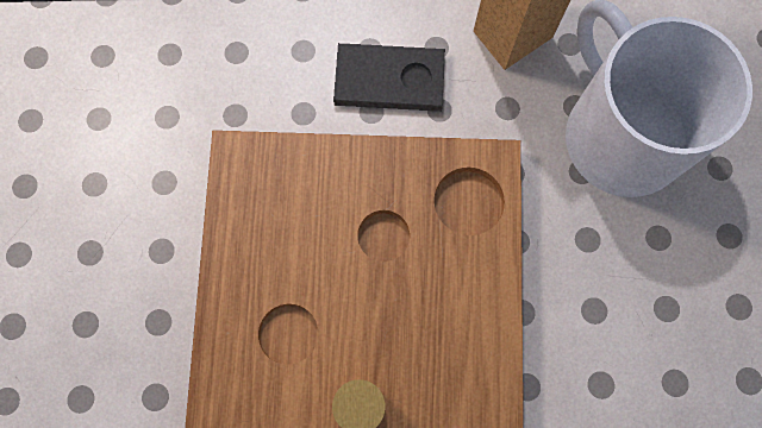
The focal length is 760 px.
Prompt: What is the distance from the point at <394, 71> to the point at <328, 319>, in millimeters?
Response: roughly 171 millimeters

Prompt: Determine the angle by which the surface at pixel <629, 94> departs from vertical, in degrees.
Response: roughly 90 deg

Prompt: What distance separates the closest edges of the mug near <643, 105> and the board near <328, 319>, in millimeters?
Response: roughly 34 millimeters

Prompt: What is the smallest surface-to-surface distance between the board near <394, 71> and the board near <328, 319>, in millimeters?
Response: roughly 25 millimeters

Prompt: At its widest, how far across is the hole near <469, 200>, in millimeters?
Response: roughly 44 millimeters

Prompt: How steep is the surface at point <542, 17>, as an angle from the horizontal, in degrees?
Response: roughly 90 deg

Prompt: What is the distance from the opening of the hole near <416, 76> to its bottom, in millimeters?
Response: roughly 5 millimeters

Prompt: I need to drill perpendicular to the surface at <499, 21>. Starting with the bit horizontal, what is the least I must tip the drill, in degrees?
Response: roughly 0 deg

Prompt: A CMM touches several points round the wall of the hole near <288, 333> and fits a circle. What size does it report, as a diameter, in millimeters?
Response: roughly 36 millimeters

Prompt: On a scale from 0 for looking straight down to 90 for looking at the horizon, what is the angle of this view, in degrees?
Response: roughly 14 deg

